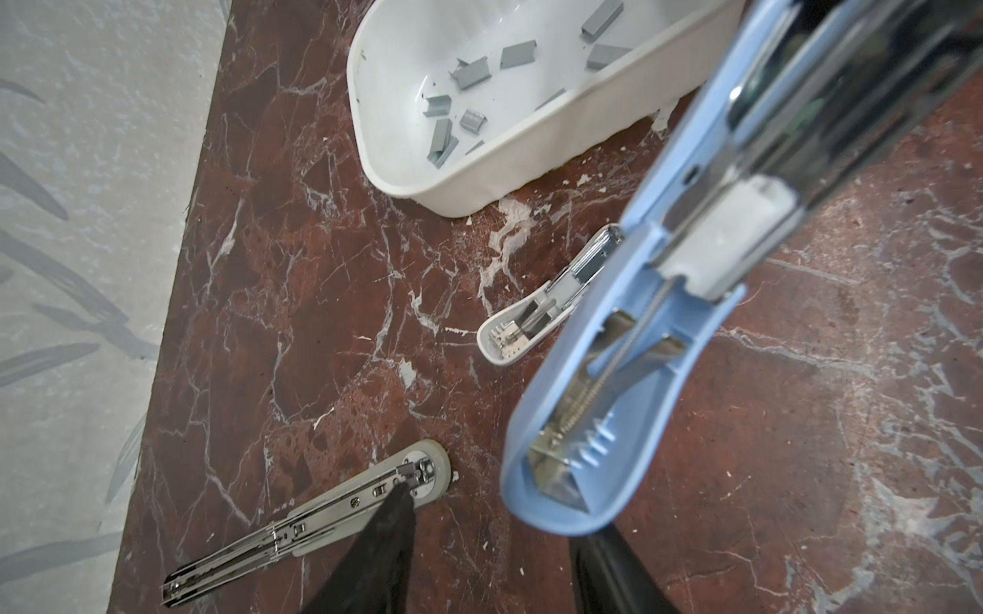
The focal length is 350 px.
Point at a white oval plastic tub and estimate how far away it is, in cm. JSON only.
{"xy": [479, 175], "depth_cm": 20.9}
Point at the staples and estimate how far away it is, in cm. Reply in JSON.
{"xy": [468, 74], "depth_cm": 27.9}
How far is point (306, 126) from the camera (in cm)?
37.4
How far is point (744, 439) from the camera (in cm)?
17.4
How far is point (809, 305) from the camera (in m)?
0.173
